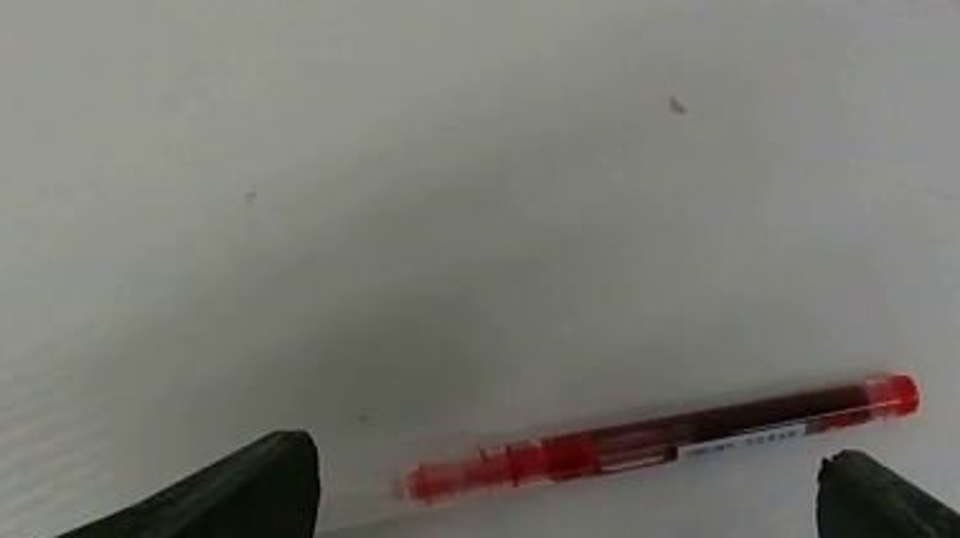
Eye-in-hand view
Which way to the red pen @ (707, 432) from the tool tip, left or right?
right
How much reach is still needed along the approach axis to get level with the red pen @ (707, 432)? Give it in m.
0.039
